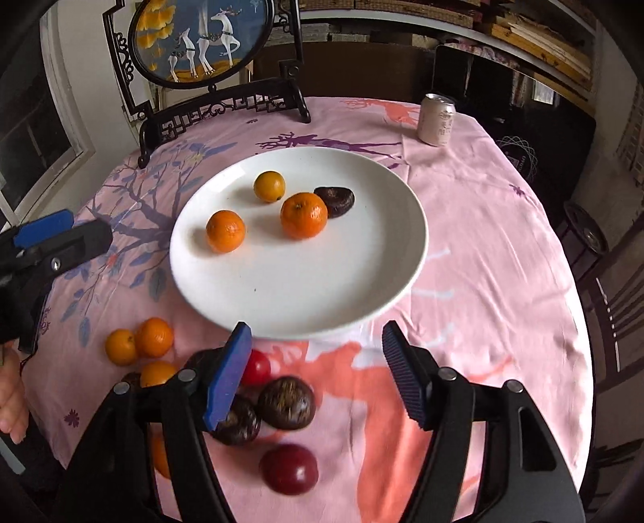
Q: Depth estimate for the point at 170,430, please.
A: The range from the camera to the point at 170,430 is 0.046 meters.
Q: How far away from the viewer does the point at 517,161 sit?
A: The point at 517,161 sits 0.839 meters from the camera.
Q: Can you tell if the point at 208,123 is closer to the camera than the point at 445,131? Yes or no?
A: no
